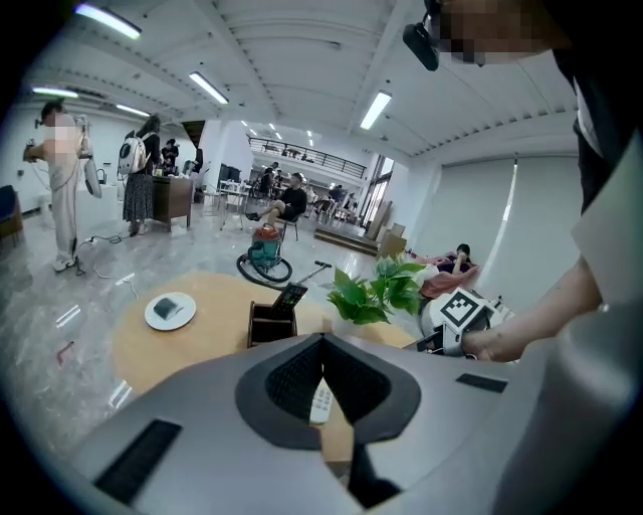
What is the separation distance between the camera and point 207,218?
2.64 meters

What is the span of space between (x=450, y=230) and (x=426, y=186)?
1.23 m

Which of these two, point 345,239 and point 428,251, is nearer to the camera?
point 428,251

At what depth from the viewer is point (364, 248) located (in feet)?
12.56

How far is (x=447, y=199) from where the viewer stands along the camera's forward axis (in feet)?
7.93

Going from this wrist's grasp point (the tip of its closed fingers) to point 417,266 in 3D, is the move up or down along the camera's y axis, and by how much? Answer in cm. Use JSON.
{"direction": "up", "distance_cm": 3.7}

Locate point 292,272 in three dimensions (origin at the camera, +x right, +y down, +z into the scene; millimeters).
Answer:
(-326, 145, 1796)

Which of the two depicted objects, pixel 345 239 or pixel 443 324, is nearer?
pixel 443 324

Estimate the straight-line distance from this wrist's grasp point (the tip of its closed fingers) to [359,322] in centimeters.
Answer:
31.5

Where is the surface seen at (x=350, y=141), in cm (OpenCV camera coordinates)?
(75.5, -299.5, 323.3)

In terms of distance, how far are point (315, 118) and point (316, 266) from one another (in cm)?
361.0

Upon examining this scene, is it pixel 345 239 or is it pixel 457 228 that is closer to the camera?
pixel 457 228

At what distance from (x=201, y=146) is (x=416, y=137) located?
18.750 ft

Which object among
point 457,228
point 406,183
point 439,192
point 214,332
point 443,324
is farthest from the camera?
point 406,183

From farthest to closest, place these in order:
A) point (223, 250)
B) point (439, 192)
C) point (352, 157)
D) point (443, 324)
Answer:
point (352, 157) → point (439, 192) → point (223, 250) → point (443, 324)

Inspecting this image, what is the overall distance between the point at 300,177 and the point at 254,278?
77.11 inches

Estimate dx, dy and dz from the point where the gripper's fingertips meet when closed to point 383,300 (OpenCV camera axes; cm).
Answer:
(14.8, 4.6, 24.4)

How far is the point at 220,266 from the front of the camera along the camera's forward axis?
1.41 meters

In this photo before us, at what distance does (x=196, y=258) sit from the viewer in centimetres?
136.6

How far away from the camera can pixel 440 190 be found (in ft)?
8.55

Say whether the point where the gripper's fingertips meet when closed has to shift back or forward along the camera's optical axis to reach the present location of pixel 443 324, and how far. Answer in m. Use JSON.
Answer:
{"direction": "forward", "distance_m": 0.101}

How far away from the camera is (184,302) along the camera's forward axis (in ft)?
1.19

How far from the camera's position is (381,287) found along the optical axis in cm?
35.0

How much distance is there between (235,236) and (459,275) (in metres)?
3.23

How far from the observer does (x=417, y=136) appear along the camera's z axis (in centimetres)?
235.1

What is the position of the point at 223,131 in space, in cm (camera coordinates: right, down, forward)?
(-270.2, -360.9, 306.7)

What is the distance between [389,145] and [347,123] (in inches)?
49.24
